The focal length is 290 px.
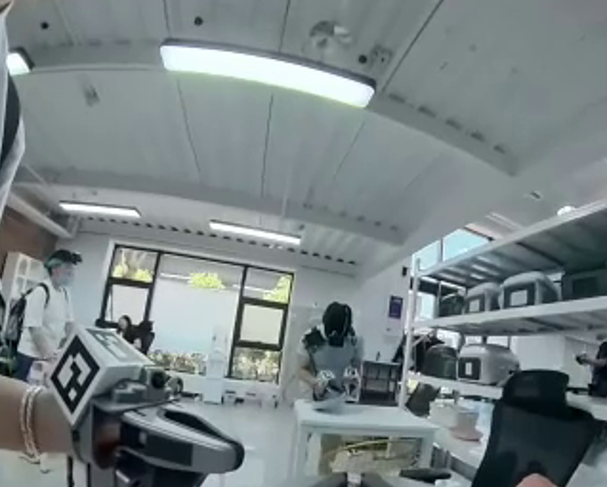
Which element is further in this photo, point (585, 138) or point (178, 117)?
point (178, 117)

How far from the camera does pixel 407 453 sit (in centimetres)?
138.5

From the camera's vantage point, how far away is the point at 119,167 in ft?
11.473

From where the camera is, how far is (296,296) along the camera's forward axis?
553.3cm

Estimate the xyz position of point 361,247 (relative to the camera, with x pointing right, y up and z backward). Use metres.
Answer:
(1.002, -0.044, -5.048)

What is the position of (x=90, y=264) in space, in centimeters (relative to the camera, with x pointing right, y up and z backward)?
(-428.5, -17.3, -542.2)

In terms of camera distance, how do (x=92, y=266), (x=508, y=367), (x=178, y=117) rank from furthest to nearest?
(x=92, y=266) > (x=178, y=117) > (x=508, y=367)

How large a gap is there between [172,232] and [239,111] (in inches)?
153.72

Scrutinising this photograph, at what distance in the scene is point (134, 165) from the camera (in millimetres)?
3451

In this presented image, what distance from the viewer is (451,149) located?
2.108m

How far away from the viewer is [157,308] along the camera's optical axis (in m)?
5.386

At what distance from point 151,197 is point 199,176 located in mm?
782

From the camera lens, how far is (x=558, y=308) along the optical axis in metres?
0.946

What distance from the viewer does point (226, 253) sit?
19.024 feet

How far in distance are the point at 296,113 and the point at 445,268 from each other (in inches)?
67.26

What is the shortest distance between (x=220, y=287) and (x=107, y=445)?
5.677 metres

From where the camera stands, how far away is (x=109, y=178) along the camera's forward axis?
364.4 centimetres

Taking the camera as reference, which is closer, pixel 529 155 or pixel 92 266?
pixel 529 155

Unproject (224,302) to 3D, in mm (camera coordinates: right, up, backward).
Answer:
(-1558, -1090, -5562)

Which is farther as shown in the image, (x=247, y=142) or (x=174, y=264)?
(x=174, y=264)

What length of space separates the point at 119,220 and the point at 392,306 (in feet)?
18.731

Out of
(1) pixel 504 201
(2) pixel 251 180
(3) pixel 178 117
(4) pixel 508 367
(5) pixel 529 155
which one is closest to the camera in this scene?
(4) pixel 508 367

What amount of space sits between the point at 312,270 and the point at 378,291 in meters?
1.426
